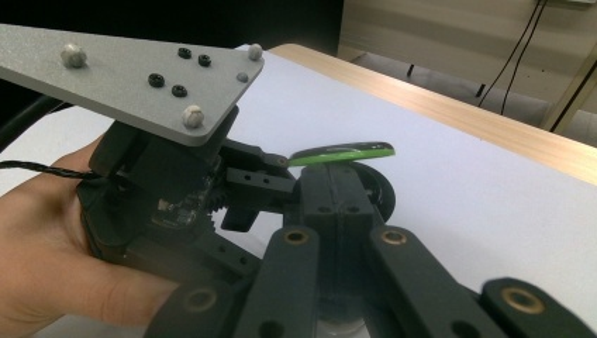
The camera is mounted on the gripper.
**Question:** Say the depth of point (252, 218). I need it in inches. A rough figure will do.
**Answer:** about 7 in

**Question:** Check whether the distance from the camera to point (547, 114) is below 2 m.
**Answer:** yes

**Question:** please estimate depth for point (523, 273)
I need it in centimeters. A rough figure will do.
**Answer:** about 20 cm

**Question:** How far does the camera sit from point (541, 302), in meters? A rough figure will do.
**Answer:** about 0.06 m

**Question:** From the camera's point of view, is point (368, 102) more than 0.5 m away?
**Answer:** no

